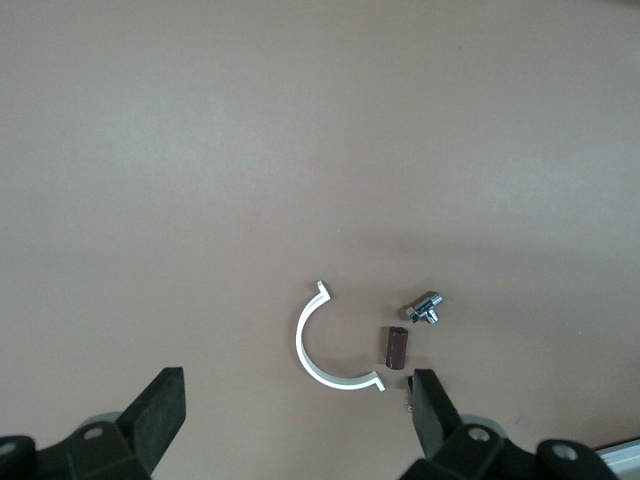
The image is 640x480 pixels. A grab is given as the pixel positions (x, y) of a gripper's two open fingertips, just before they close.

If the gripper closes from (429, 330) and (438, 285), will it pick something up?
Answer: Yes

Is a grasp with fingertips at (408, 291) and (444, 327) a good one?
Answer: Yes

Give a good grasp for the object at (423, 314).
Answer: [[416, 295], [437, 324]]

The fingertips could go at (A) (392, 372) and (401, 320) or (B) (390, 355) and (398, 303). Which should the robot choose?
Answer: A

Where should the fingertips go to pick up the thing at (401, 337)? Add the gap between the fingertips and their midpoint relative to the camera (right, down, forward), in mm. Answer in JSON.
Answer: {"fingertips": [[380, 345], [410, 347]], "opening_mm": 48, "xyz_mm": [115, 163, 618]}

